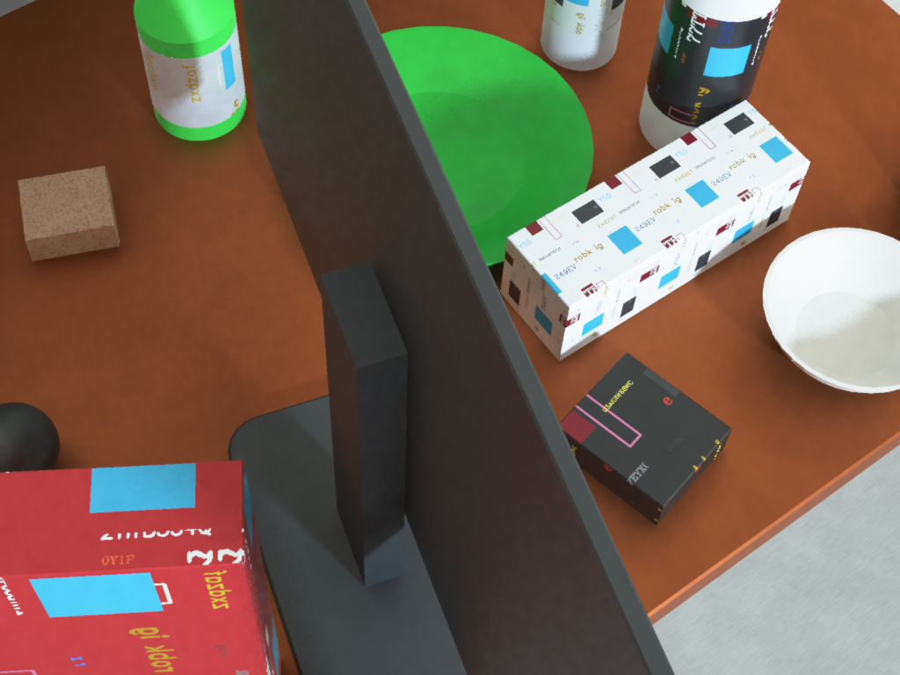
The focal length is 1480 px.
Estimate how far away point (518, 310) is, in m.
1.029
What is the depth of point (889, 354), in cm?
102.2
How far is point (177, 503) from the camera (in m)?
0.656
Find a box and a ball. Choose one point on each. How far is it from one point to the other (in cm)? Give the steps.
Box: pixel (642, 438), depth ≈ 95.4 cm
Ball: pixel (26, 439), depth ≈ 91.2 cm
Offset in the image plane ≈ 38.4 cm
Depth offset = 95.4 − 91.2 = 4.2 cm
Total distance = √(offset in the image plane² + depth offset²) = √(38.4² + 4.2²) = 38.6 cm
